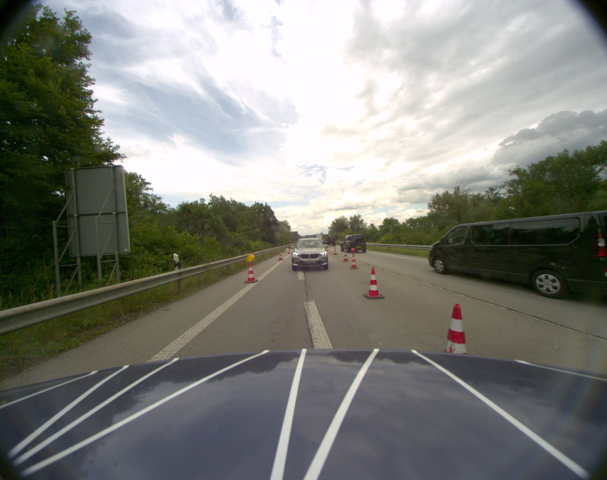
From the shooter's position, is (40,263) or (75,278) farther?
(40,263)

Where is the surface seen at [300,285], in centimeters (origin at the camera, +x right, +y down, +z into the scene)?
(-14, 158, 781)

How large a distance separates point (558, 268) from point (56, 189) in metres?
13.4

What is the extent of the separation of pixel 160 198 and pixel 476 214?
201ft

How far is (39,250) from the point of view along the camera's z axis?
6.37m

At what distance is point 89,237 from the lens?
577 centimetres

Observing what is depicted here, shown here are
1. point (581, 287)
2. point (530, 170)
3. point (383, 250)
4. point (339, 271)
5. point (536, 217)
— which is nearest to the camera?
point (581, 287)

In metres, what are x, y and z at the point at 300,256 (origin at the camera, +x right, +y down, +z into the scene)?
(-0.18, 0.65, 10.19)

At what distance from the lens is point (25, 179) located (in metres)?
5.16

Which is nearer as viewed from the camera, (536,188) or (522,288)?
(522,288)

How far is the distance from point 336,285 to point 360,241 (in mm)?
14188

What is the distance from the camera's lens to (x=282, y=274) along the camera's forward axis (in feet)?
33.7

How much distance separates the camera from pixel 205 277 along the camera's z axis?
28.0 feet

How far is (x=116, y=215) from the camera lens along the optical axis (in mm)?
5731

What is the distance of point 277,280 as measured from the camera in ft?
29.5

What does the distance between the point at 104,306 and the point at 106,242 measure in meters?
2.54

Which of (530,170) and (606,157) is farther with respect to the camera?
(530,170)

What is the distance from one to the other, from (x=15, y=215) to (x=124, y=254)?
3.48 metres

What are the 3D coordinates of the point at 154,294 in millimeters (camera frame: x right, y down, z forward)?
(-4266, 1489, 6051)

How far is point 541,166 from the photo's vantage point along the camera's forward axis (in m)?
51.0

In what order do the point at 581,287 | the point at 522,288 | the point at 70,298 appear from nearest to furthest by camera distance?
the point at 581,287, the point at 522,288, the point at 70,298

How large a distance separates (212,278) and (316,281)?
170 inches

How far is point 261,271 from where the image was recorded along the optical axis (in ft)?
38.9
